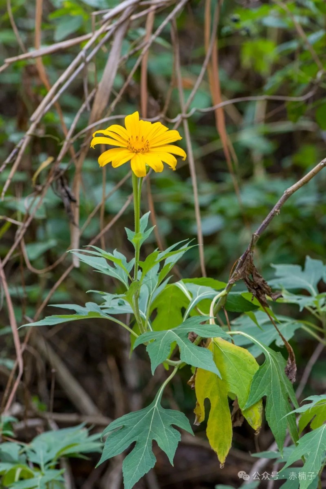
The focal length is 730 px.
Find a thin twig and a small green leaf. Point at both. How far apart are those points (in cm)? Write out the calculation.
Thin twig: pixel (190, 153), depth: about 105.0 cm
Small green leaf: pixel (274, 394), depth: about 71.0 cm
Offset in the image plane: about 28.4 cm
Depth offset = 105.0 - 71.0 = 34.0 cm
Distance = sqrt(offset in the image plane^2 + depth offset^2) = sqrt(28.4^2 + 34.0^2) = 44.3 cm
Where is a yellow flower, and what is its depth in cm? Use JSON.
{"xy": [139, 145], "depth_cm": 72.3}
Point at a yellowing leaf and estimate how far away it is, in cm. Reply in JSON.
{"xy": [219, 390], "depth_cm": 71.6}
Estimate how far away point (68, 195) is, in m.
1.02
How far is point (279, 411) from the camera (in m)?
0.70
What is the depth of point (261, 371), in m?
0.71
